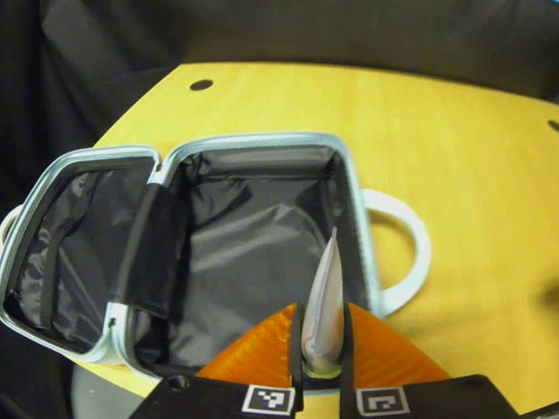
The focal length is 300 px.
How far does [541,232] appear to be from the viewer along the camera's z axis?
300 millimetres

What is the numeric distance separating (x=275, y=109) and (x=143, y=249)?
0.379 m

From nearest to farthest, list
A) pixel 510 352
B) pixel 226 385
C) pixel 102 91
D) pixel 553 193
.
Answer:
pixel 226 385 < pixel 510 352 < pixel 553 193 < pixel 102 91

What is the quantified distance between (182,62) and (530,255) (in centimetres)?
83.7

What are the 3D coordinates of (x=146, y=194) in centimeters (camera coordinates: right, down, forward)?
(-15.1, -1.7, 30.9)

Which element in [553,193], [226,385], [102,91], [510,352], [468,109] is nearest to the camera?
[226,385]

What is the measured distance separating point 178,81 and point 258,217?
0.520m

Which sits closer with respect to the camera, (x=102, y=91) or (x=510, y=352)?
(x=510, y=352)

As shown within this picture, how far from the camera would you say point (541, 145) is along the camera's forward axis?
40.3 cm

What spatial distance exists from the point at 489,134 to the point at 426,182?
222 mm

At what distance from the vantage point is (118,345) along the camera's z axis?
0.669ft

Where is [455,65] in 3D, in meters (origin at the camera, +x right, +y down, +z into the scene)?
(0.394, -0.377, 0.510)

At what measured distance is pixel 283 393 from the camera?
6.9cm

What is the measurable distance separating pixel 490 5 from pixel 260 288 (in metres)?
0.725

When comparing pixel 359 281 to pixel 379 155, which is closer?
pixel 359 281

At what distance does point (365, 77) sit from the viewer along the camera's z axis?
58.4cm

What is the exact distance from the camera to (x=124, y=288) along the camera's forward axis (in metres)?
0.232

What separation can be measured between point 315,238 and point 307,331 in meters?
0.233

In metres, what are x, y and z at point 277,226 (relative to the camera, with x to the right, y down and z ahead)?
(-0.003, 0.023, 0.347)

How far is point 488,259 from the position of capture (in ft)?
0.964

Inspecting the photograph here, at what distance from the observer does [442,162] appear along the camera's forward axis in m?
0.404

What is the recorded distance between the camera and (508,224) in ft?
1.043

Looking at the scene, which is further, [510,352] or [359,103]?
[359,103]
